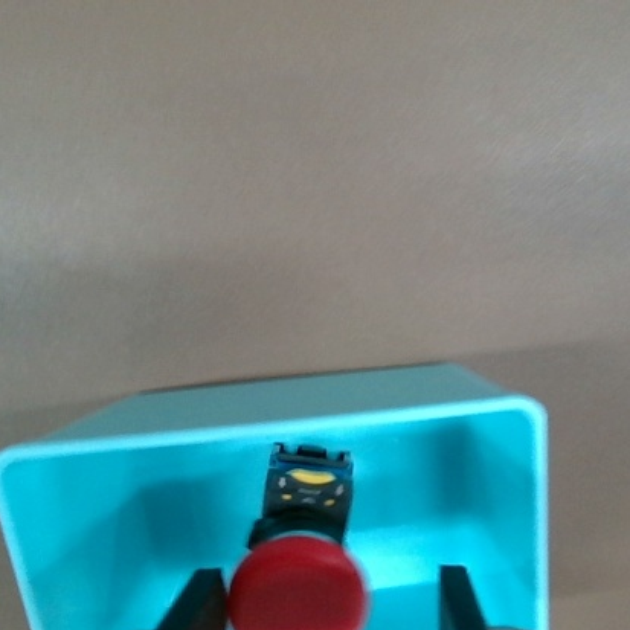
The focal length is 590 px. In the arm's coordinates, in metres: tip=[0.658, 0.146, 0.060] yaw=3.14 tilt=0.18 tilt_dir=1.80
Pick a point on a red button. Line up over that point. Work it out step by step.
Red button: at (298, 598)
Where the gripper would land: (332, 596)
Gap right in the picture ≈ -0.008 m
Gap up in the picture ≈ 0.010 m
Picture right, in the arm's axes = (cos(yaw), sin(yaw)) = (cos(3.14), sin(3.14)) = (-1.000, 0.002)
Picture up, in the arm's axes = (-sin(yaw), cos(yaw)) = (-0.002, -1.000)
Move = gap right × picture right + gap up × picture up = -0.008 × (-1.000, 0.002) + 0.010 × (-0.002, -1.000) = (0.008, -0.010) m
New position = tip + move = (0.658, 0.146) + (0.008, -0.010) = (0.666, 0.136) m
Length of the move = √(0.008² + (-0.010)²) = 0.013 m
Lined up to begin with (within 0.02 m)? 0.013 < 0.02, so yes
